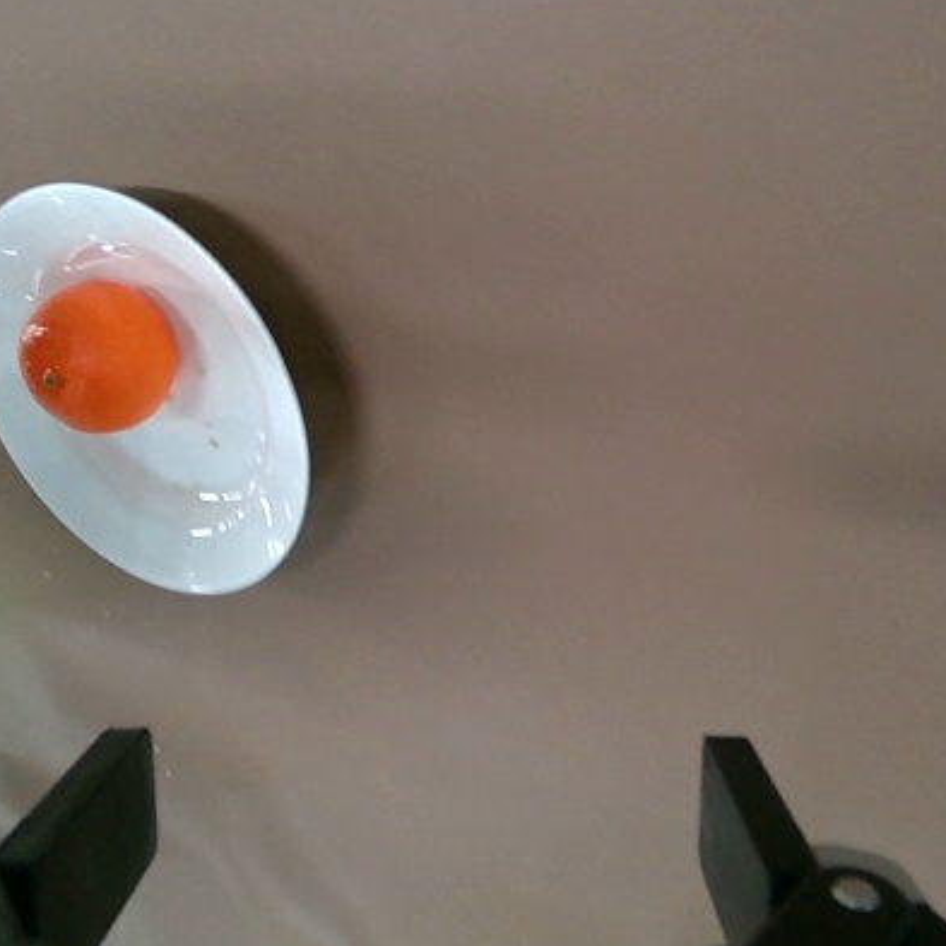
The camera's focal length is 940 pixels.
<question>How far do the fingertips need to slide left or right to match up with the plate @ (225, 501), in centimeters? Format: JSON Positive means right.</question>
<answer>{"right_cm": -13.6}</answer>
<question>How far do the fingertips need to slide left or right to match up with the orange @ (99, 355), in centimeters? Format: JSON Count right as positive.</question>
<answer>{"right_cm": -17.5}</answer>
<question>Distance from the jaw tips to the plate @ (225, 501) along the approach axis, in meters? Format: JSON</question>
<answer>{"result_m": 0.350}</answer>
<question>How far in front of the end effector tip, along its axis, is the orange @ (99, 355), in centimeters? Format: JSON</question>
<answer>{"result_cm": 28.7}</answer>
